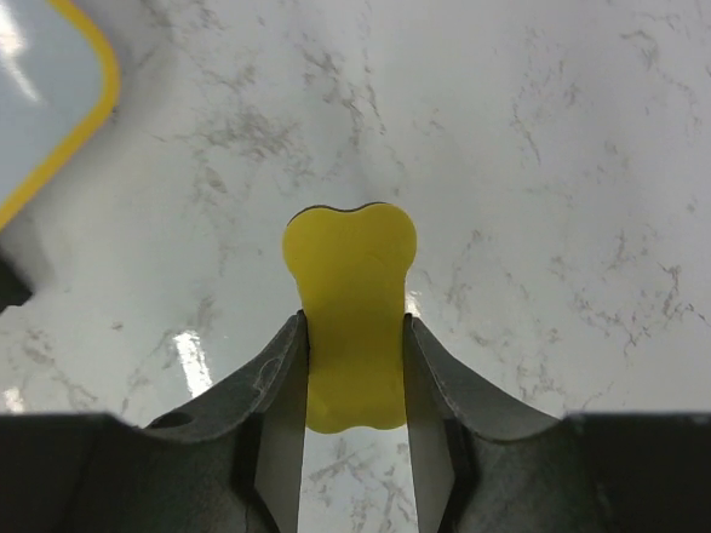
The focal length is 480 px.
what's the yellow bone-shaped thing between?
the two gripper fingers

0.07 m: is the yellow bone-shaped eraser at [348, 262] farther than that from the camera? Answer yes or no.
yes

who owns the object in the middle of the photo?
can't tell from the photo

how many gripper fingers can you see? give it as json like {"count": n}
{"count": 2}

